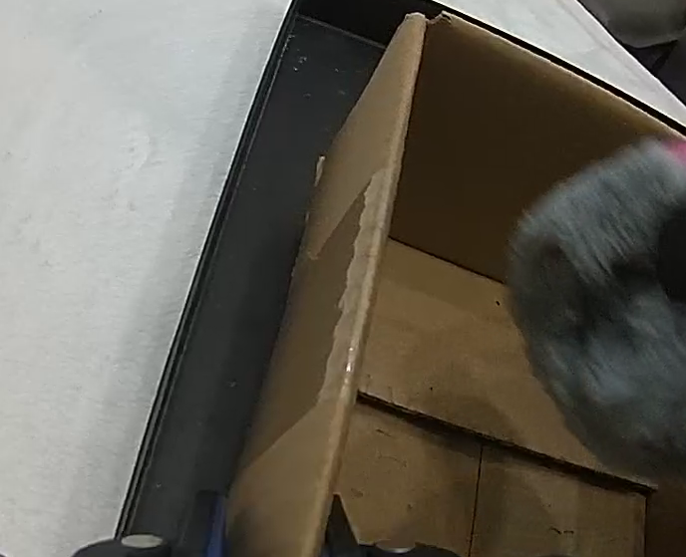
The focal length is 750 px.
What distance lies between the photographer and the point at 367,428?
230 mm

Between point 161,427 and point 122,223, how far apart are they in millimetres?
76

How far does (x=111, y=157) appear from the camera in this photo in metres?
0.257

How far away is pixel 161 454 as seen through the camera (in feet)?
0.671

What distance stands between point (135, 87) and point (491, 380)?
176 millimetres

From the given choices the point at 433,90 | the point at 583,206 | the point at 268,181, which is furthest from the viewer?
the point at 268,181

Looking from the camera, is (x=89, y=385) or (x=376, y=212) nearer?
(x=376, y=212)

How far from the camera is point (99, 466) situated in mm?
198

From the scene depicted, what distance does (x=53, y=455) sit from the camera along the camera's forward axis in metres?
0.194

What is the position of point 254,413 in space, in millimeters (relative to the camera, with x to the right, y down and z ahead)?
(-26, 39, 215)

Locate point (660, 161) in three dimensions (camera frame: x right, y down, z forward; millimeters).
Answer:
(64, -24, 139)

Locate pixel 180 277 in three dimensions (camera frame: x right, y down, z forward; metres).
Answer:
(-0.054, -0.001, 0.242)

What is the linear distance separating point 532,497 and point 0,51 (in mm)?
263

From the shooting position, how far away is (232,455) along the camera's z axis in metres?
0.214

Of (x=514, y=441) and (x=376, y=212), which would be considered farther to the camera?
(x=514, y=441)

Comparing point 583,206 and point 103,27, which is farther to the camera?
point 103,27

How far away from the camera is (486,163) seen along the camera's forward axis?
240 millimetres

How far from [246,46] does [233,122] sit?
50 millimetres

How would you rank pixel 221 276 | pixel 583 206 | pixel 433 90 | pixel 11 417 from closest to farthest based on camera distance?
1. pixel 583 206
2. pixel 11 417
3. pixel 433 90
4. pixel 221 276

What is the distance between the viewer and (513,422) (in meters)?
0.247

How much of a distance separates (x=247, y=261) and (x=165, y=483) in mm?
85

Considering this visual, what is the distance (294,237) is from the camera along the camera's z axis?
266mm

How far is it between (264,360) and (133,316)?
44 millimetres
